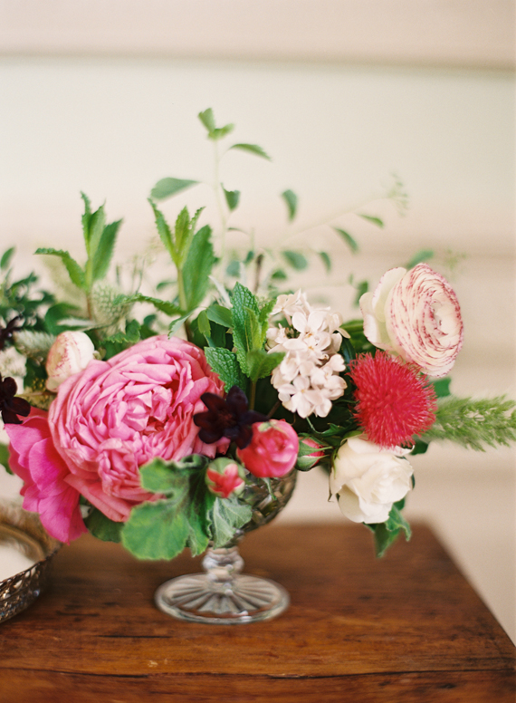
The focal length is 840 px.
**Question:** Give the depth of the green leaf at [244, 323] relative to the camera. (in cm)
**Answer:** Roughly 44.9 centimetres.

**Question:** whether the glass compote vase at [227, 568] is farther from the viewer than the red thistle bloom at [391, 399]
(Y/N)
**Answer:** Y.

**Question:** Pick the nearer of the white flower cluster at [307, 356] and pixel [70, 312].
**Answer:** The white flower cluster at [307, 356].

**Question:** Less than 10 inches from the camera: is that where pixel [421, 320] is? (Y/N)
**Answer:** N.

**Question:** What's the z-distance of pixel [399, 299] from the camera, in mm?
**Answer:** Roughly 449 millimetres.

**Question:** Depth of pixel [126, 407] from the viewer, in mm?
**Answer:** Roughly 437 millimetres.

